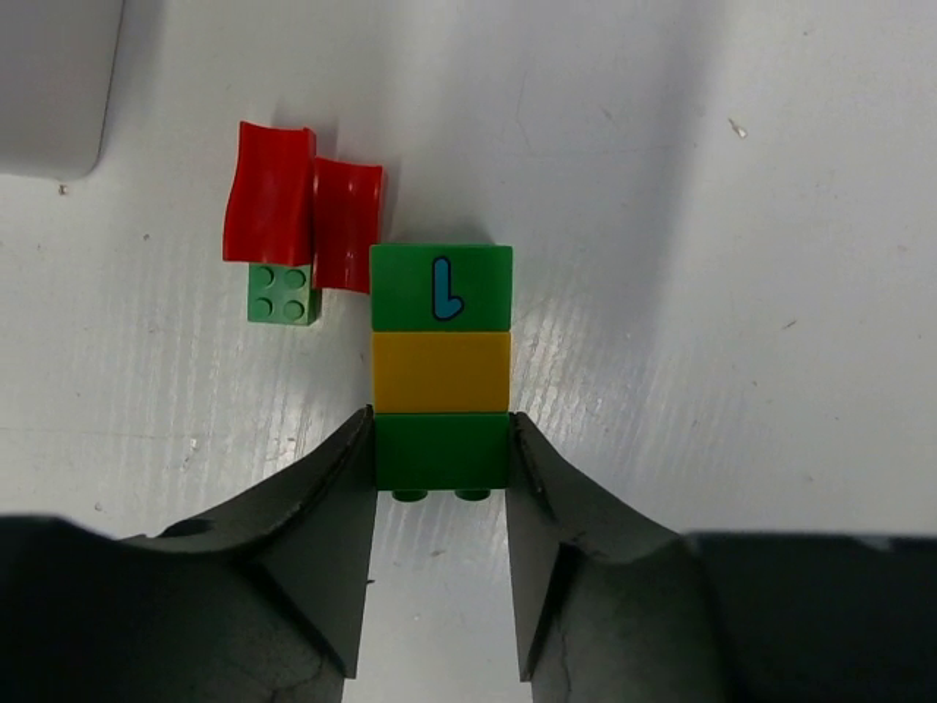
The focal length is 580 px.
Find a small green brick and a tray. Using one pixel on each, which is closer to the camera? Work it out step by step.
Small green brick: pixel (284, 295), depth ≈ 14.4 cm
Tray: pixel (51, 88), depth ≈ 12.1 cm
Compare the depths: 12.1 < 14.4
Answer: tray
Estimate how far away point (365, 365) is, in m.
0.16
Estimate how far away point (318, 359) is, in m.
0.16
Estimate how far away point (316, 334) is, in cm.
15.8
